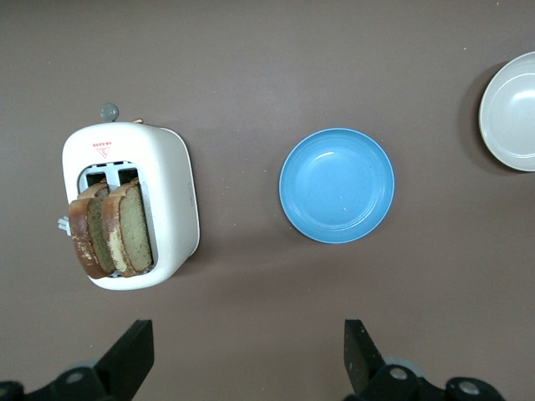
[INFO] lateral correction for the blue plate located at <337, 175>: Right by 0.13 metres.
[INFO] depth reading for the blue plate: 0.57 metres.
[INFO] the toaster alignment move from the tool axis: Left by 0.18 metres, up by 0.11 metres.
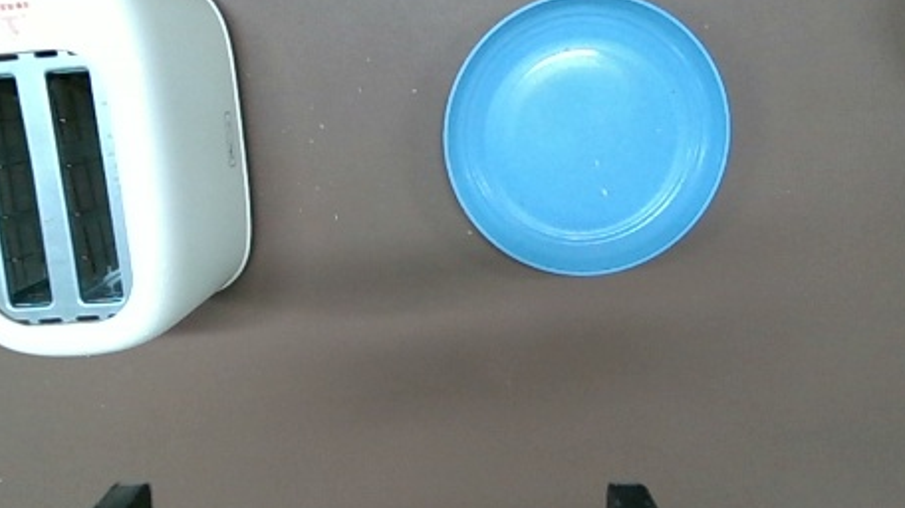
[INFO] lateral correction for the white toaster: Left by 0.19 metres.
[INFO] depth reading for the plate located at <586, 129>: 0.55 metres.
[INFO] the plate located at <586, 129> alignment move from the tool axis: Right by 0.12 metres, up by 0.08 metres.
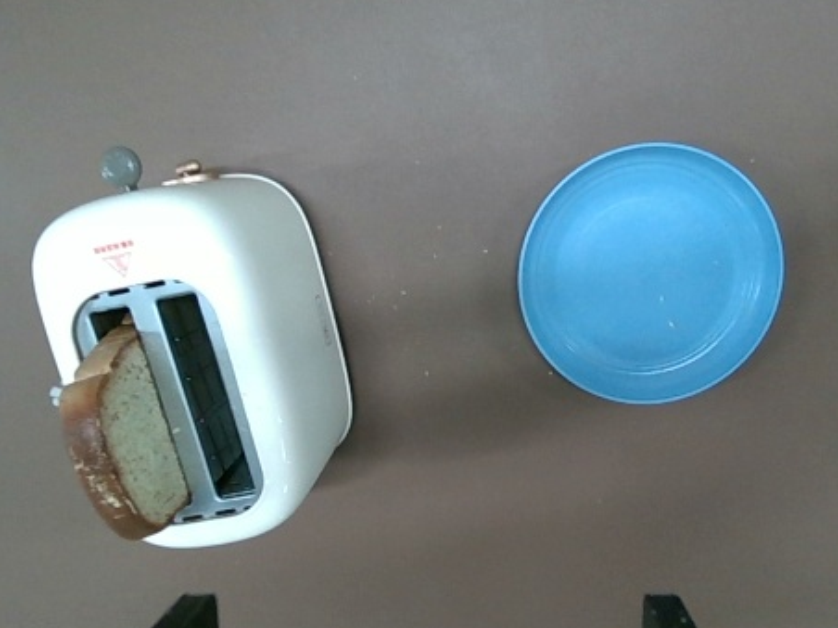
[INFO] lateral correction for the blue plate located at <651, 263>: Right by 0.14 metres.
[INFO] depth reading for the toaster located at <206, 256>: 0.40 metres.
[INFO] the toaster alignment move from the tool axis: Left by 0.14 metres, up by 0.09 metres.
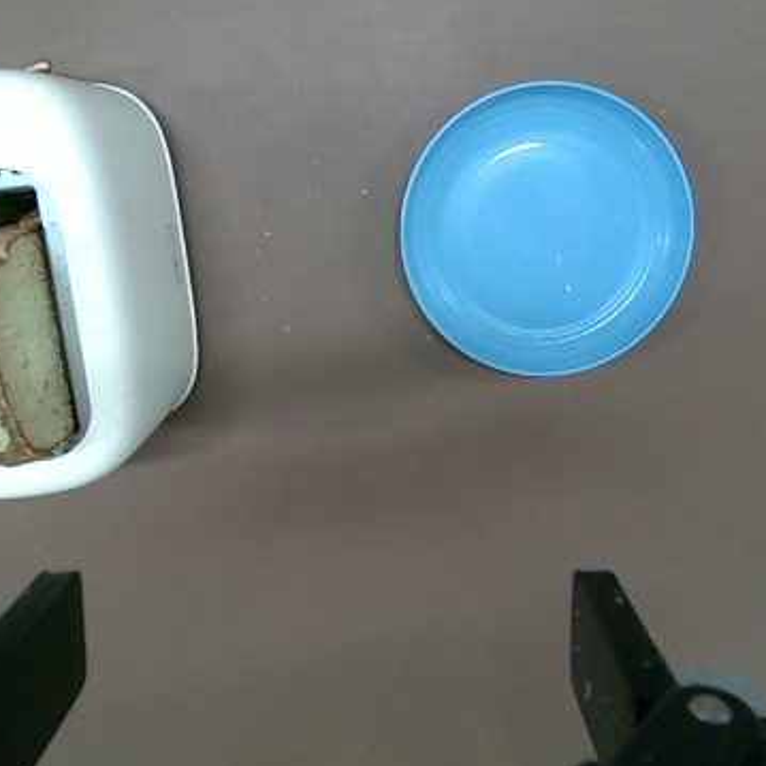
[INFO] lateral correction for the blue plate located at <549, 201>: Right by 0.12 metres.
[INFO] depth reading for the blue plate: 0.57 metres.
